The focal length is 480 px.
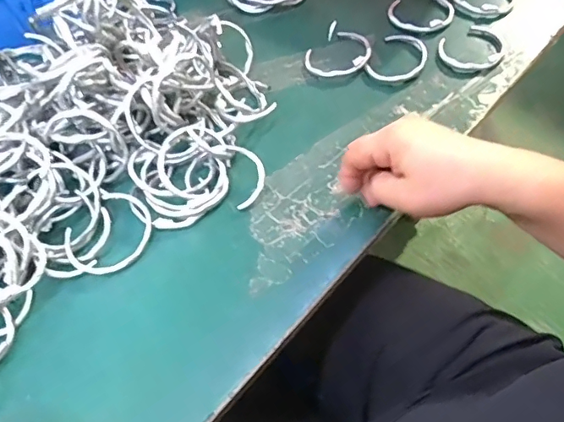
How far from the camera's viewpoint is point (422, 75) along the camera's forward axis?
455 mm

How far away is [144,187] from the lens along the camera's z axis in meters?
0.392

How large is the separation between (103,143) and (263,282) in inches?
7.18

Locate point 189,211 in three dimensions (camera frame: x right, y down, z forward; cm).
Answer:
(-7.4, 0.0, 39.2)

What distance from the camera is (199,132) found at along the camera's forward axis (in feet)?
1.327

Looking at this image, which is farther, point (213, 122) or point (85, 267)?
point (213, 122)

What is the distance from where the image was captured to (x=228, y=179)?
0.410 meters

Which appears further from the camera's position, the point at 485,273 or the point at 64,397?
the point at 485,273

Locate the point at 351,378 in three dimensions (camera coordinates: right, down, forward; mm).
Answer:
(62, 150, 424)

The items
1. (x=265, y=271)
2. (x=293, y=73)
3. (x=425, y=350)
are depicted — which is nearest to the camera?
(x=265, y=271)

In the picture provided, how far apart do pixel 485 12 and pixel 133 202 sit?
394 millimetres

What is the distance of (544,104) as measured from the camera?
1.338 meters

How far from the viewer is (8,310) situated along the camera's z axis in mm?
362

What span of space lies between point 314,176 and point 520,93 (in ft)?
3.971

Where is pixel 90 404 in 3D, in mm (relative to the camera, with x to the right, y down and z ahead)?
(-127, 129, 326)

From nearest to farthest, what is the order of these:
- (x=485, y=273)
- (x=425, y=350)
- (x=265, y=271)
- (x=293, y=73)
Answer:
(x=265, y=271)
(x=425, y=350)
(x=293, y=73)
(x=485, y=273)

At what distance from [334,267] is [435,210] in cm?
9.0

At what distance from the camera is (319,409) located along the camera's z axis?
1.479ft

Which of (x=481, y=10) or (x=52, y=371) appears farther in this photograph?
(x=481, y=10)

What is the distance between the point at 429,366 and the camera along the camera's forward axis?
16.14 inches

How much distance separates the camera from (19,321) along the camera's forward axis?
362mm

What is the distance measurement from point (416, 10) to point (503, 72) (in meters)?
0.116

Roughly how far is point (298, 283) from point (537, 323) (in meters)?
0.928
